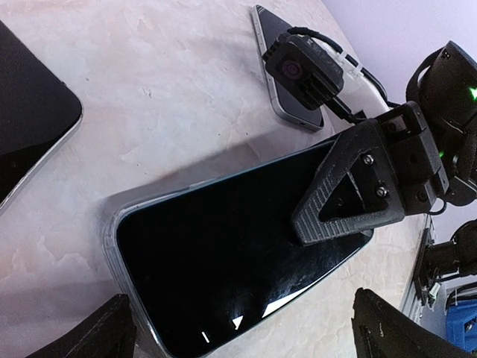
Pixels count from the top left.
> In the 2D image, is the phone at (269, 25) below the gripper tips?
no
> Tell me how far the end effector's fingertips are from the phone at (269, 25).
0.262 meters
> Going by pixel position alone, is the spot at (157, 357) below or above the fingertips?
below
